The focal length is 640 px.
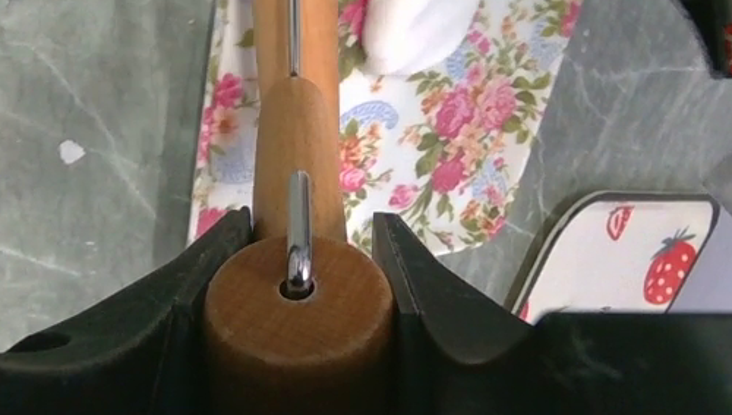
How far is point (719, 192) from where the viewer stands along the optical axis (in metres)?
0.271

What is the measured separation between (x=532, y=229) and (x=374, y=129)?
0.190 meters

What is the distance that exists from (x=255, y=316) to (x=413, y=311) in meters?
0.026

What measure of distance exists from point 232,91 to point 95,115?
0.186ft

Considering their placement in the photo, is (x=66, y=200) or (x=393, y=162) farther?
(x=393, y=162)

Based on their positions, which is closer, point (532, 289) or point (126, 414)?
point (126, 414)

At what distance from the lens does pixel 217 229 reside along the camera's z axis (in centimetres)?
13.1

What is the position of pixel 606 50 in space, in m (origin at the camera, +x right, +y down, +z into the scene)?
(0.158, -0.103, 0.415)

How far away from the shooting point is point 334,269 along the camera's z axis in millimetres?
109

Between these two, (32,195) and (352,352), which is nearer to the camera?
(352,352)

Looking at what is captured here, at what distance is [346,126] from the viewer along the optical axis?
314mm

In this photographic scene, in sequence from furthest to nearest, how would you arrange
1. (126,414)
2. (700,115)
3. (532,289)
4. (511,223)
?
(700,115)
(532,289)
(511,223)
(126,414)

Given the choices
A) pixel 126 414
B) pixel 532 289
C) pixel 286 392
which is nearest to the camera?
pixel 126 414

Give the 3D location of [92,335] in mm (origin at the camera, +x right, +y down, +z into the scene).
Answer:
(-34, 16, 78)

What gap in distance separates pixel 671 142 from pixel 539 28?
0.232 metres

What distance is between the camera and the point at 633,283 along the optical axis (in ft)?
2.003

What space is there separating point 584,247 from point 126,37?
1.315 feet

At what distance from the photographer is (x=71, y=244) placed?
261 mm

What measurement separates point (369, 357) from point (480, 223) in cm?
32.2

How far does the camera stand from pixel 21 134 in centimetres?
22.7

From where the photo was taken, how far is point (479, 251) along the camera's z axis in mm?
442

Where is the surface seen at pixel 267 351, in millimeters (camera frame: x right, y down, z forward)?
(-14, 21, 93)

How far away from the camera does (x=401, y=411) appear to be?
0.095m
